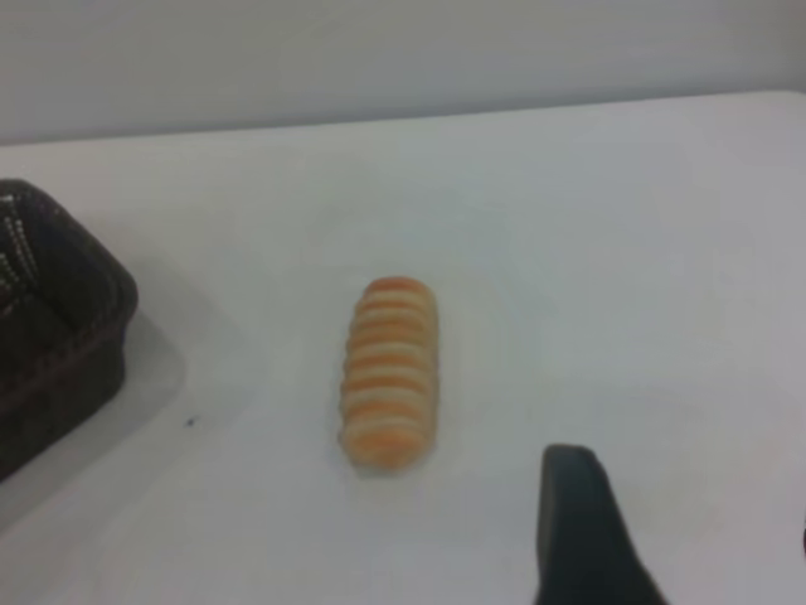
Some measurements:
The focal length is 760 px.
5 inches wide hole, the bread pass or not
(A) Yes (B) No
A
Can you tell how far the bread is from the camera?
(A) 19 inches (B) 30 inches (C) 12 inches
A
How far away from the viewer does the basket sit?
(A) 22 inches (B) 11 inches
A
